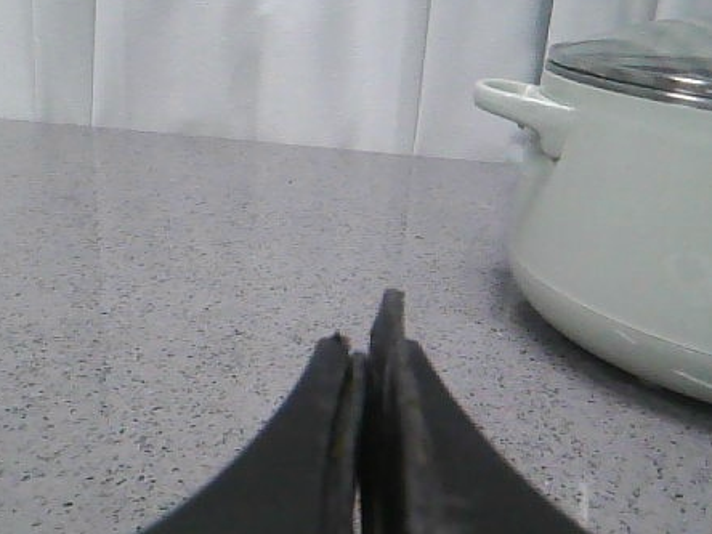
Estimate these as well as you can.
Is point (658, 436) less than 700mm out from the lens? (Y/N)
Y.

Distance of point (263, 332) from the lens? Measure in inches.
That's 15in.

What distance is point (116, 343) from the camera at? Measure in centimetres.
Close to 36cm.

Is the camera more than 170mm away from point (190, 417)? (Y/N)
Y.

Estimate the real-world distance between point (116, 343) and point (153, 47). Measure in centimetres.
Best guess: 46cm.

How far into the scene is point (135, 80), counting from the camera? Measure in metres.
Close to 0.76m.

